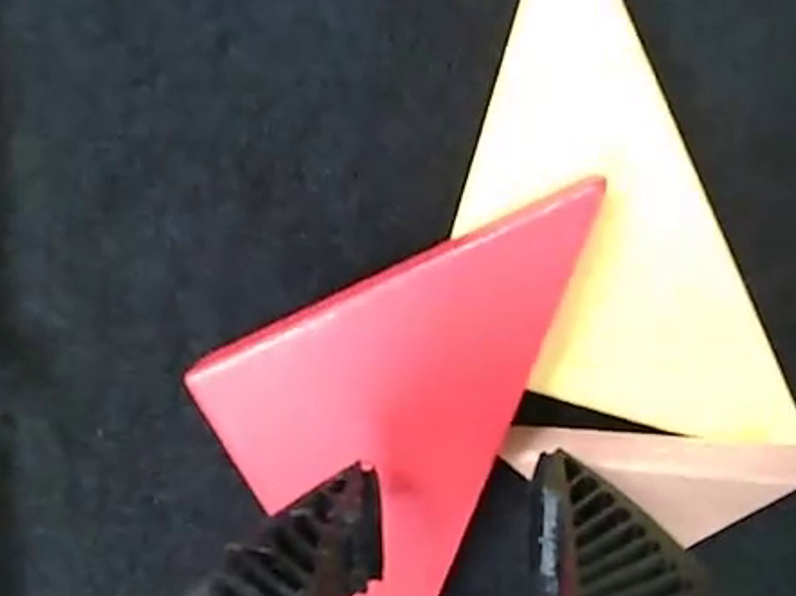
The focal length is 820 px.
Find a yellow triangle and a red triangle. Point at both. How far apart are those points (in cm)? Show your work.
Yellow triangle: at (656, 343), depth ≈ 13.1 cm
Red triangle: at (400, 375), depth ≈ 12.6 cm
Gap in the image plane ≈ 4.1 cm
Depth gap = 13.1 − 12.6 = 0.5 cm
Straight-line distance = √(gap in the image plane² + depth gap²) = √(4.1² + 0.5²) = 4.1 cm
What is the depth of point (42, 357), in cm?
13.1
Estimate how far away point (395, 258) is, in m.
0.128
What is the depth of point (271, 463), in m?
0.131
